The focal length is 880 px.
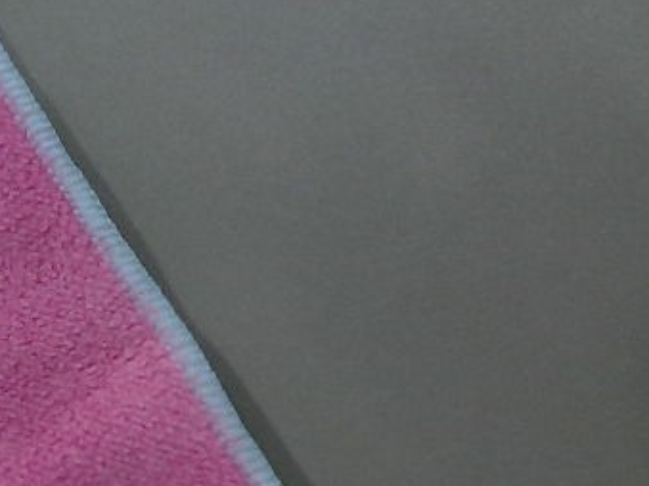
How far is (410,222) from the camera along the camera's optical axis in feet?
0.641

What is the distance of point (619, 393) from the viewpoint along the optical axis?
18.7cm

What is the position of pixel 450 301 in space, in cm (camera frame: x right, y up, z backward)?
(2.7, -1.3, -19.3)

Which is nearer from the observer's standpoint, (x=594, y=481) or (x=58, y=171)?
(x=594, y=481)

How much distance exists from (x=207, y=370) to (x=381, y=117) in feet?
0.225

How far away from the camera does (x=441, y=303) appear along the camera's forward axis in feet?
0.634

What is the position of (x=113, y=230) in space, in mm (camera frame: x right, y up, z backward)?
(-49, 3, -205)

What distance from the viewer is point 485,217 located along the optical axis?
19.3 cm

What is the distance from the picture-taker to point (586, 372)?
188 millimetres

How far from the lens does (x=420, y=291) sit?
0.637 feet

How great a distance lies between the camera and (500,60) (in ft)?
0.638

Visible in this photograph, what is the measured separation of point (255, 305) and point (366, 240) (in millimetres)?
29

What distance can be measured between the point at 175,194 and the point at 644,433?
0.114 m

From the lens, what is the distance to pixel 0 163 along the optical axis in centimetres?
21.0

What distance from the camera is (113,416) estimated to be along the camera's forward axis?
0.660 feet

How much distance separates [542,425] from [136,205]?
0.103 meters

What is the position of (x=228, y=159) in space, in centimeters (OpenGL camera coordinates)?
(-2.2, 1.9, -20.3)

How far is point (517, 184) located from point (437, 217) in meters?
0.018
